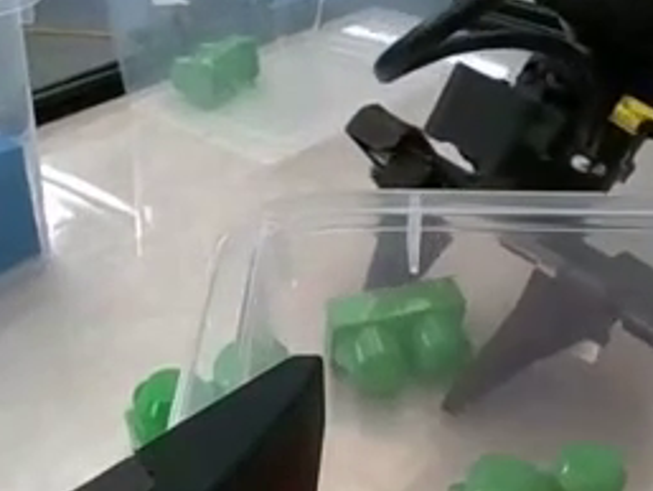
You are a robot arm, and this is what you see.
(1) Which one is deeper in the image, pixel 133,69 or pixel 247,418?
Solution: Pixel 133,69
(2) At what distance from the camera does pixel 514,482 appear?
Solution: 0.284m
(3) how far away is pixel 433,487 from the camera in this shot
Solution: 0.327m
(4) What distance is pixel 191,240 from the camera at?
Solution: 0.473m
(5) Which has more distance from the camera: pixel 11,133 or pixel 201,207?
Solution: Pixel 201,207
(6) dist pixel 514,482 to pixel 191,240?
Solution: 0.251m
